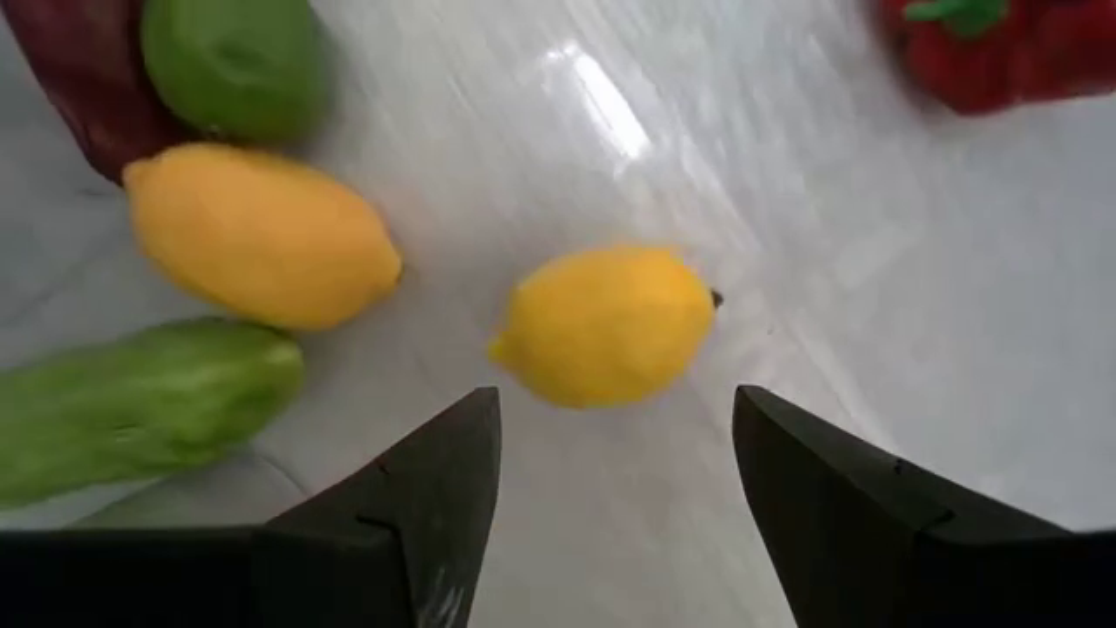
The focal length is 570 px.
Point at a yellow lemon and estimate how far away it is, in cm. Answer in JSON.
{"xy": [257, 232], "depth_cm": 15.5}
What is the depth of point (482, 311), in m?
0.214
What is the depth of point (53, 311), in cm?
21.8
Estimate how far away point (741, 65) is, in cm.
19.8
